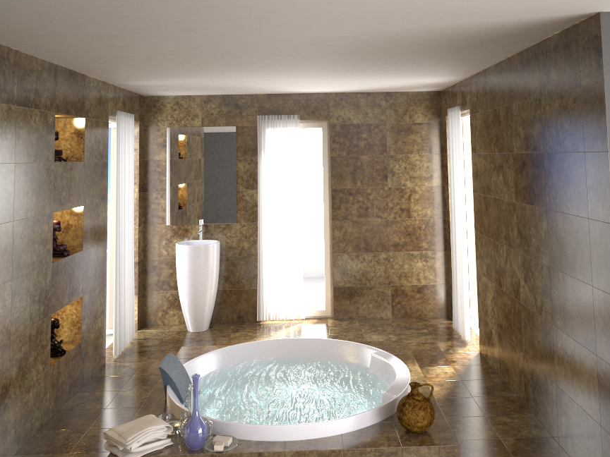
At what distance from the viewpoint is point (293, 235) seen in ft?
22.5

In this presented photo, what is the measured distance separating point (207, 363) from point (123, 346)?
129cm

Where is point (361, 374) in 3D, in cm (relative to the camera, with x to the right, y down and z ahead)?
(45, 111, 512)

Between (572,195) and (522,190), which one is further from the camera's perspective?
(522,190)

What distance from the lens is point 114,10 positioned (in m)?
2.78

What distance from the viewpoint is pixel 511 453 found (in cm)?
396

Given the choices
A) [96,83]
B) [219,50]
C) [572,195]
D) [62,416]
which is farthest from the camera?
[96,83]

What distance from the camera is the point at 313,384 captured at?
4.95 m

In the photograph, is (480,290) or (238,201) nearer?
(480,290)

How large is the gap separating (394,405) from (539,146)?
6.33ft

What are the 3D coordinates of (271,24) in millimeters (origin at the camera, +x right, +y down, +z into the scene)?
(-183, -1074, 3116)

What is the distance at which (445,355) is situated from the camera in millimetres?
5755

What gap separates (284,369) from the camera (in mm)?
5267

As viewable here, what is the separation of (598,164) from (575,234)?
520 mm

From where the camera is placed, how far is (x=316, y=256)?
9537mm

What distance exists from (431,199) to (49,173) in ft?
13.3

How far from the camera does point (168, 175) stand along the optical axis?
6.83 meters

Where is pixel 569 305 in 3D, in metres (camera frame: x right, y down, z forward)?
(1.54, 0.44, 3.68)

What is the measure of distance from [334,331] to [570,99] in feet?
12.6

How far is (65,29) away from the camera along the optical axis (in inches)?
125

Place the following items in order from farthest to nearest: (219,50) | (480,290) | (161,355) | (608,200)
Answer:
(161,355), (480,290), (219,50), (608,200)

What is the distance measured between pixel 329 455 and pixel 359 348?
1653 millimetres
